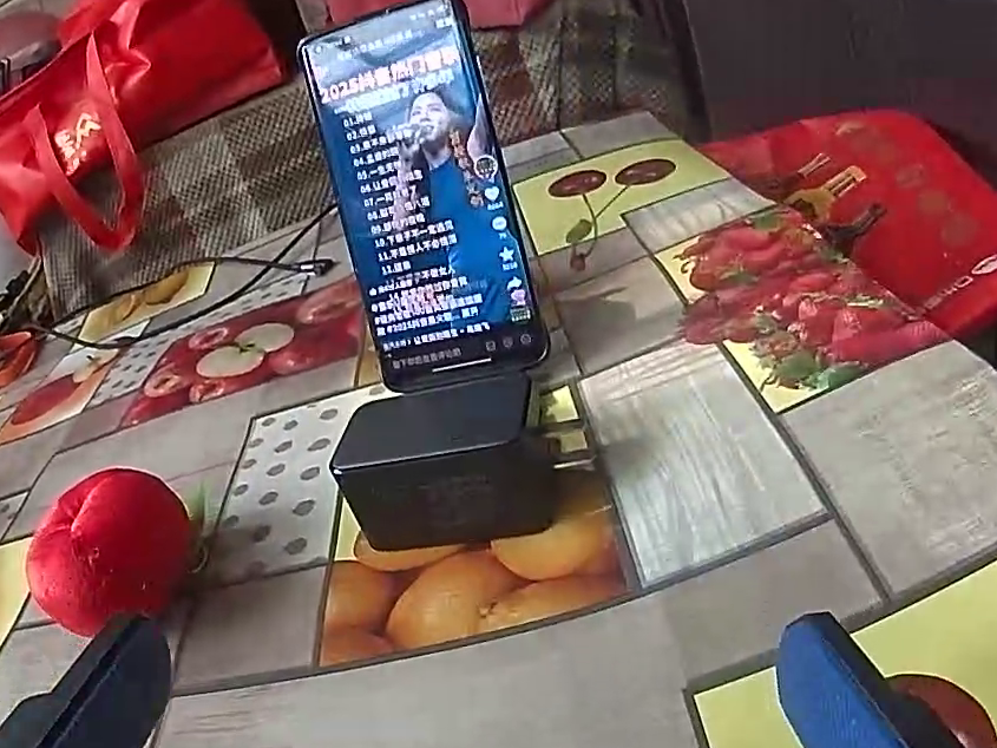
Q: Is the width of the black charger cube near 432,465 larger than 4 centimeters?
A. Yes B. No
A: A
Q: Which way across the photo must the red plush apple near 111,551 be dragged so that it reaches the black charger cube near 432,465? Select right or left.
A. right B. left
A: A
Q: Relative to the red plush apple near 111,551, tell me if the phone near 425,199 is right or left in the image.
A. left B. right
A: B
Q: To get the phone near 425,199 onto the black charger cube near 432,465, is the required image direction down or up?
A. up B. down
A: B
